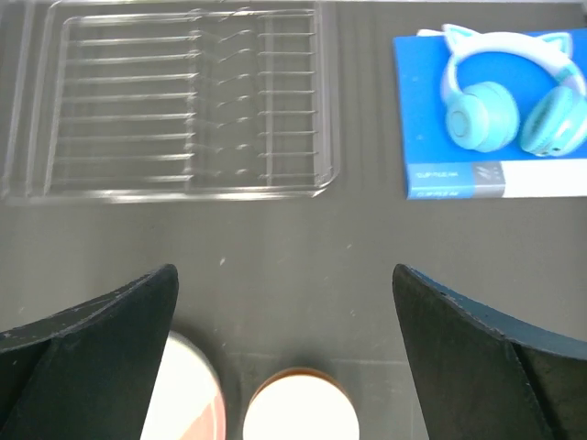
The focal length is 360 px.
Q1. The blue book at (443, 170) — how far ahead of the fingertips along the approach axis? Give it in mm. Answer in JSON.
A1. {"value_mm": 279}

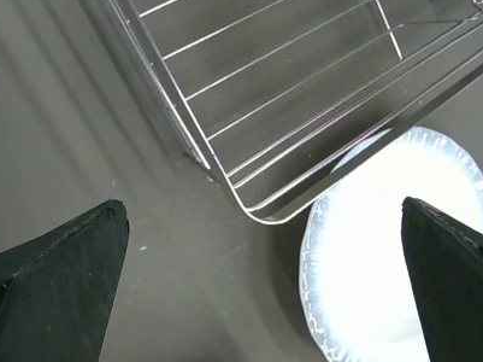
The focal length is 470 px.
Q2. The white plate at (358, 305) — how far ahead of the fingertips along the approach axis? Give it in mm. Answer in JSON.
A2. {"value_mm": 71}

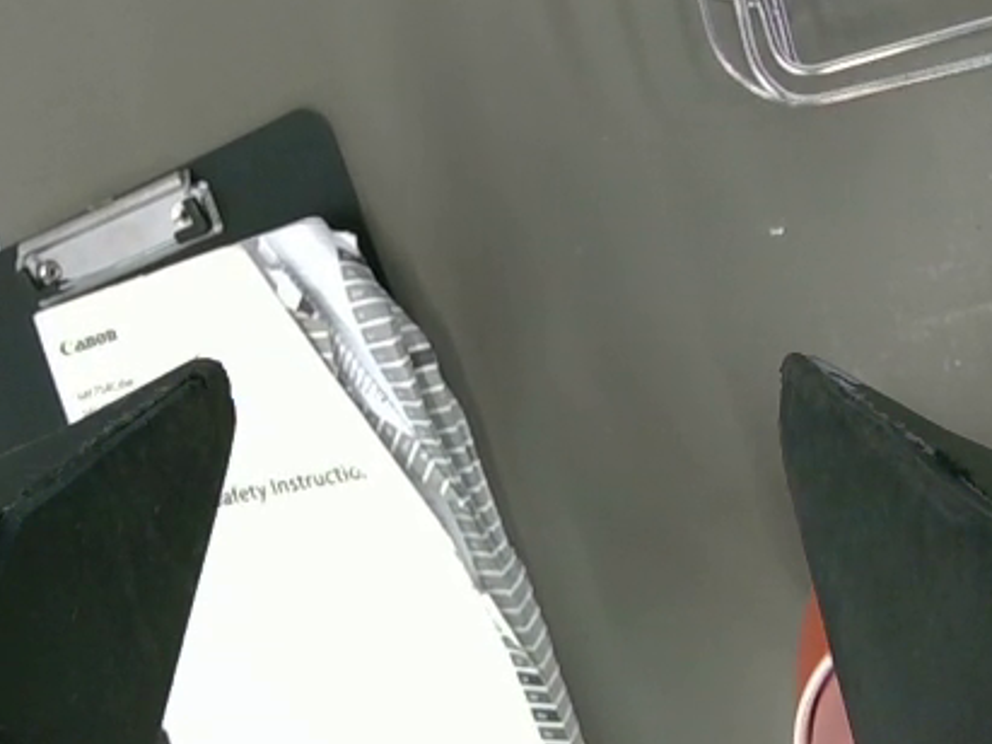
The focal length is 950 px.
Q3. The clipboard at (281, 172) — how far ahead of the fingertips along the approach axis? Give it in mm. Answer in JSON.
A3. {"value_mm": 179}

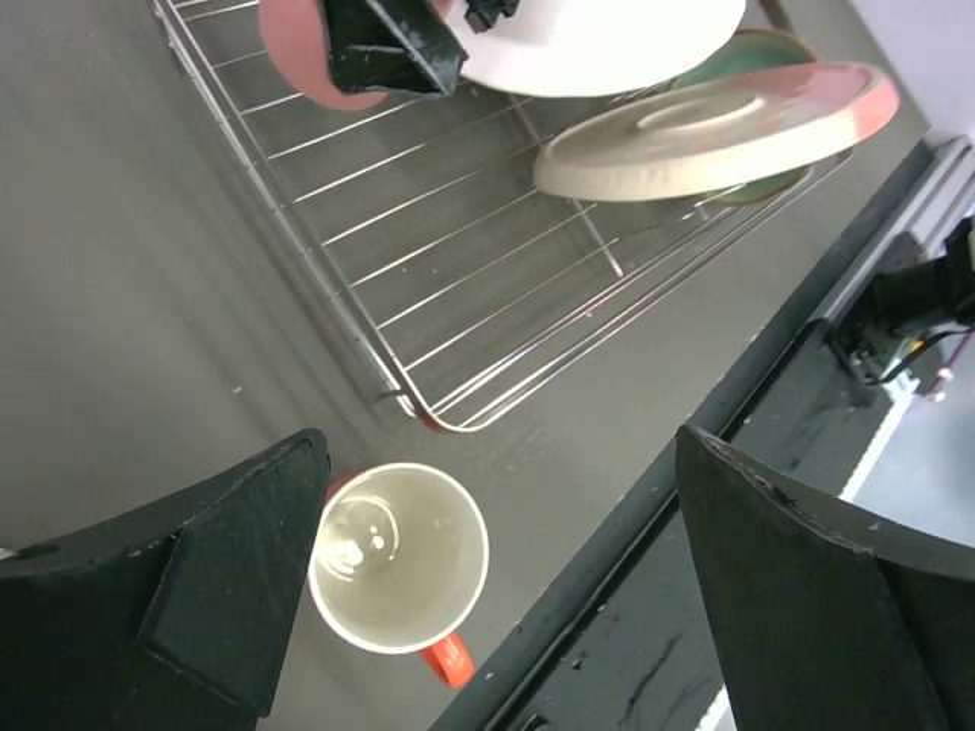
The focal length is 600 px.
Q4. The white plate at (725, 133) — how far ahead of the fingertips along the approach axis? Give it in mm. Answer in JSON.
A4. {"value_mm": 209}

